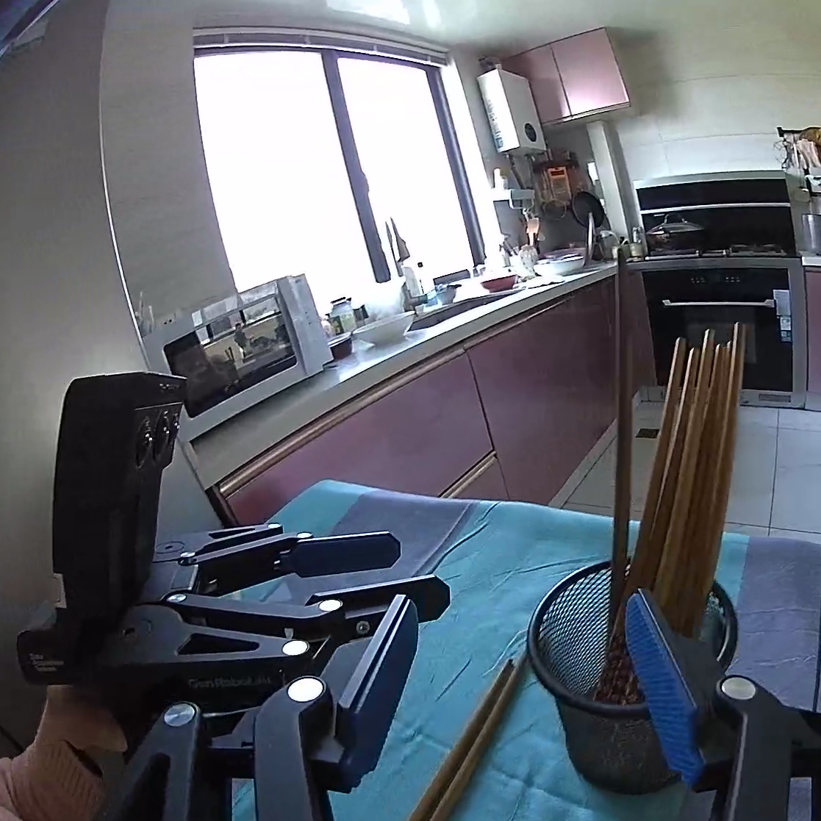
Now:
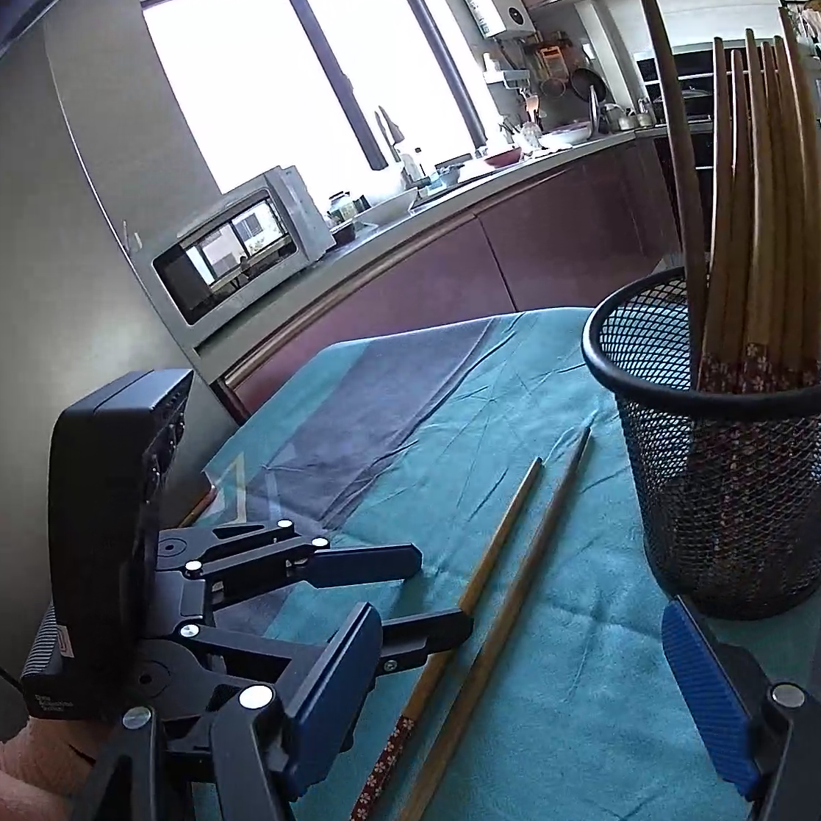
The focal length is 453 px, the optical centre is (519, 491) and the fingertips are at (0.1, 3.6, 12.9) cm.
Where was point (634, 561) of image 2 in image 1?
[557, 745]
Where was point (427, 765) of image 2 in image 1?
out of view
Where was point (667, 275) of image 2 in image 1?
[598, 566]
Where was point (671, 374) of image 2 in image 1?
[591, 632]
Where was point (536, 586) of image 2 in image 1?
[486, 756]
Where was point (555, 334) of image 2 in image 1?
[520, 532]
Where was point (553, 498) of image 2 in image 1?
[504, 692]
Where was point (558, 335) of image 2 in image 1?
[522, 534]
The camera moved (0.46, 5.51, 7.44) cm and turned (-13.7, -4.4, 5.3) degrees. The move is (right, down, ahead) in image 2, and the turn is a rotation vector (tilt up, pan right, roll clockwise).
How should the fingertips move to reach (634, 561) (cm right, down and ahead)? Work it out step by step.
In image 1: (557, 745)
Lens distortion: too large to triangulate
Estimated depth ≈ 17.6 cm
Right of the camera ≈ 4.6 cm
Down from the camera ≈ 2.8 cm
From the fingertips = (right, down, depth) − fingertips = (4.6, 2.8, 17.6) − (0.1, 3.6, 12.9) = (4.5, -0.8, 4.7) cm
Would closing now pinch that exact spot? no
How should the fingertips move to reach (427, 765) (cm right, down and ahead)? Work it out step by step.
In image 1: out of view, so can't triangulate
Estimated depth ≈ 13.9 cm
Right of the camera ≈ -3.3 cm
Down from the camera ≈ 9.9 cm
From the fingertips = (right, down, depth) − fingertips = (-3.3, 9.9, 13.9) − (0.1, 3.6, 12.9) = (-3.4, 6.3, 1.0) cm
Would closing now pinch that exact spot? no
